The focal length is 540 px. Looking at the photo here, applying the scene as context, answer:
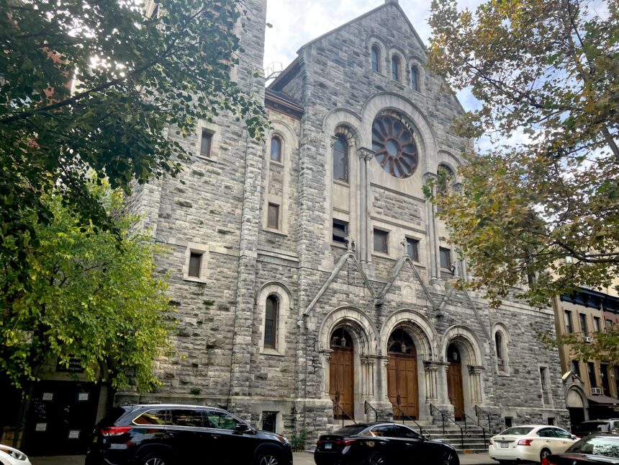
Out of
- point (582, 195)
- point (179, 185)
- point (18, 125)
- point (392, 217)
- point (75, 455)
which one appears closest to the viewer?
point (18, 125)

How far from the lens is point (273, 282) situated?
2025 centimetres

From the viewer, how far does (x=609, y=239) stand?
15.2 meters

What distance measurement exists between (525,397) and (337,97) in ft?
57.3

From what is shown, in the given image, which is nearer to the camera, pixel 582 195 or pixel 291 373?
pixel 582 195

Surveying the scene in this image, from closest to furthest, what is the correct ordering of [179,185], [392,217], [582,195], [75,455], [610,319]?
[582,195]
[75,455]
[179,185]
[392,217]
[610,319]

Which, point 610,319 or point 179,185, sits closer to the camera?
point 179,185

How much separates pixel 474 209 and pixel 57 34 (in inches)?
397

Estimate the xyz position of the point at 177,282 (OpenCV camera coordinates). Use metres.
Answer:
(-4.52, 1.70, 18.38)

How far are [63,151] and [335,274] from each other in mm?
13574

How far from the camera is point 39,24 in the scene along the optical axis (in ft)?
28.7

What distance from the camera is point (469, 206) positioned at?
14133 millimetres

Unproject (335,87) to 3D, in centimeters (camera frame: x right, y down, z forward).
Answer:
(116, -659, 2448)

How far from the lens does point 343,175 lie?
80.3 feet

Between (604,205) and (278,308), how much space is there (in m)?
11.9

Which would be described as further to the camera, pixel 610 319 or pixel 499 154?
pixel 610 319

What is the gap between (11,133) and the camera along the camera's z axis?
8070 millimetres

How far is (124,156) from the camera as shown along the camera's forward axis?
9.34m

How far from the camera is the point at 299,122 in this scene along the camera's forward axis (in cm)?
2350

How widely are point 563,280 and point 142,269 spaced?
11.4 metres

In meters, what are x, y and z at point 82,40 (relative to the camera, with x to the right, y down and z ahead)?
(-3.88, -3.27, 9.17)

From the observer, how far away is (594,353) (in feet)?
44.9

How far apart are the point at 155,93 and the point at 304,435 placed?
13.7m
